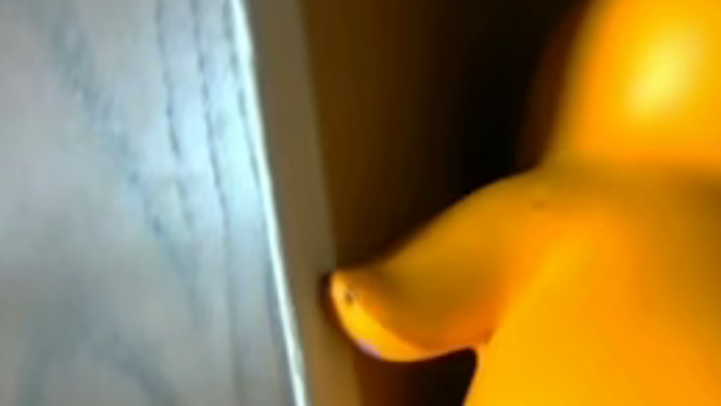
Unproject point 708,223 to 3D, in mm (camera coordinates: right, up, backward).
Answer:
(45, -2, -111)

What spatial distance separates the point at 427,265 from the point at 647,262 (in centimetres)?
2.8

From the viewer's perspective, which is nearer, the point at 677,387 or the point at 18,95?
the point at 677,387

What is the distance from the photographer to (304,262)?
0.116 meters

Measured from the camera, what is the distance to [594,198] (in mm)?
118

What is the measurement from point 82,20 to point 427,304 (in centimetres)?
16.2

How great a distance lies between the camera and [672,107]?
0.410 ft

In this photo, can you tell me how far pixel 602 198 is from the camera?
4.63 inches

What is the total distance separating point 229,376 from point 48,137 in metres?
0.077

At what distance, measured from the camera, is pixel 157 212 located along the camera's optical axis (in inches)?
9.55

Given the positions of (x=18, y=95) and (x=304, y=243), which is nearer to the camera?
(x=304, y=243)

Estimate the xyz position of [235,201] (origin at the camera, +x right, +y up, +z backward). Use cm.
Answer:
(-2.9, 0.0, -23.3)

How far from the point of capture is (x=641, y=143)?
12.7 centimetres

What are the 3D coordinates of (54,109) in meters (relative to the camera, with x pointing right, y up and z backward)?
(-0.075, 0.023, -0.252)

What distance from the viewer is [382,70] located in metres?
0.140

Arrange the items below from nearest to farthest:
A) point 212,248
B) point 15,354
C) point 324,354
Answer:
point 324,354 → point 212,248 → point 15,354

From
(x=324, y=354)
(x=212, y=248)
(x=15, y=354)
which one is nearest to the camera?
(x=324, y=354)

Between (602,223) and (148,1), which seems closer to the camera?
(602,223)

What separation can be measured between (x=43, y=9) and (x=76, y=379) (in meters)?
0.095

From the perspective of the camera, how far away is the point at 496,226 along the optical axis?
0.119 m

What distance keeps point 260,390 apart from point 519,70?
10.4 centimetres

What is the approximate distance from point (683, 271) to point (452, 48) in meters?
0.082

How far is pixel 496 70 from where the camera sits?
0.650 ft
